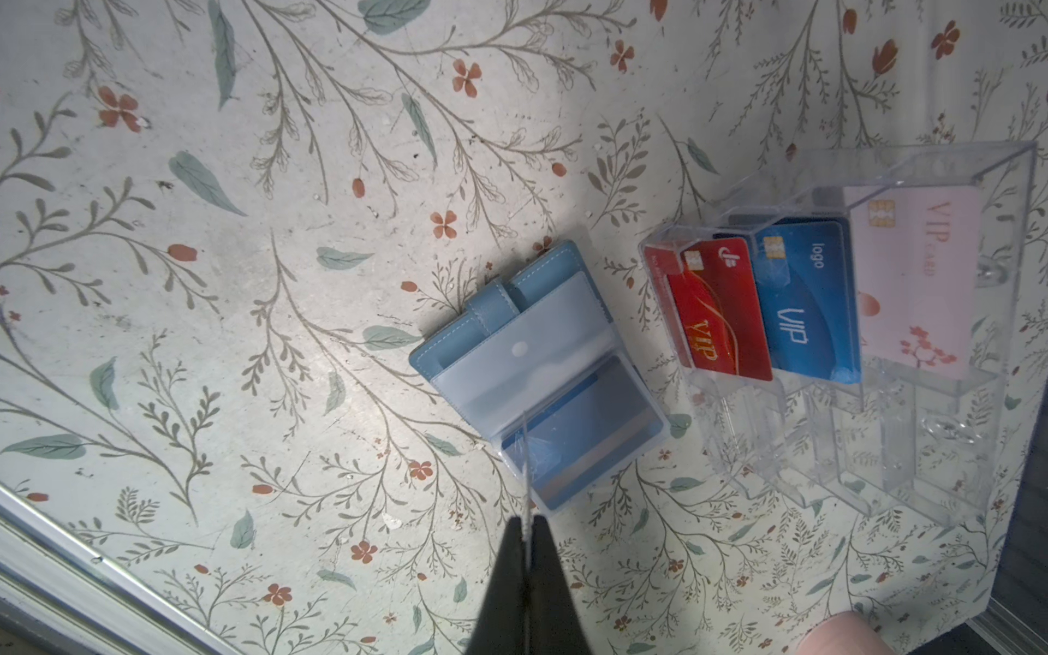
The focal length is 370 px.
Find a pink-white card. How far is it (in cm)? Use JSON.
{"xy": [915, 228], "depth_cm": 14.6}
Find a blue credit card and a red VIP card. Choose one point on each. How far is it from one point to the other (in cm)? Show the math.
Blue credit card: at (802, 262), depth ≈ 16.8 cm
Red VIP card: at (715, 287), depth ≈ 19.6 cm
Gap across the image ≈ 2.7 cm
Depth gap = 19.6 - 16.8 = 2.8 cm
Distance = sqrt(gap across the image^2 + depth gap^2) = sqrt(2.7^2 + 2.8^2) = 3.9 cm
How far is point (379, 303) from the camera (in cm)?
19.6
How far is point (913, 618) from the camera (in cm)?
47.3
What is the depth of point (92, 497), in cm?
20.2
